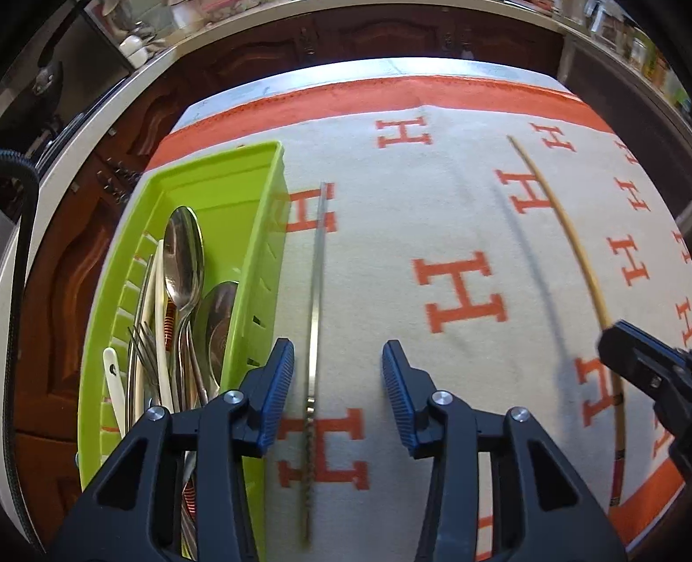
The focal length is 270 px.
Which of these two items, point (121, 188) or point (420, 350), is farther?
point (121, 188)

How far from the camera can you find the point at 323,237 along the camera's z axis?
16.8 centimetres

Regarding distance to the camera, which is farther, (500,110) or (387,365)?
(500,110)

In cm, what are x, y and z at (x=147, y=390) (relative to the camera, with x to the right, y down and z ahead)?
(-12.2, 6.9, 12.4)

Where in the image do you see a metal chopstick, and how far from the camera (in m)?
(317,279), 0.156 m

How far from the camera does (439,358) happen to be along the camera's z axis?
12.8 cm

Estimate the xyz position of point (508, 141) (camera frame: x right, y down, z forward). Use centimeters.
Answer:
(15.0, -12.6, 19.2)

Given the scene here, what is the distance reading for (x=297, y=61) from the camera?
501 mm

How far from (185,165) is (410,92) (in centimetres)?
24.0

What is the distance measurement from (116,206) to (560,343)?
55.7 centimetres

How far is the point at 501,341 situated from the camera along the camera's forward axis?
4.97 inches

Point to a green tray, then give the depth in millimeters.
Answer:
(257,270), 119 millimeters

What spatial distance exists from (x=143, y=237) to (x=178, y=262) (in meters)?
0.059

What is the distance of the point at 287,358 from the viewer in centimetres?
10.9

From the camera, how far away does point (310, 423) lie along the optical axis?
12.2 cm

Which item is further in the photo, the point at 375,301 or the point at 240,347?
the point at 375,301

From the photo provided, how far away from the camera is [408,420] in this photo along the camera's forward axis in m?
0.078

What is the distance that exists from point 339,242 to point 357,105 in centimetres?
17.2

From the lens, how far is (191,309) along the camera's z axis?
0.134 m
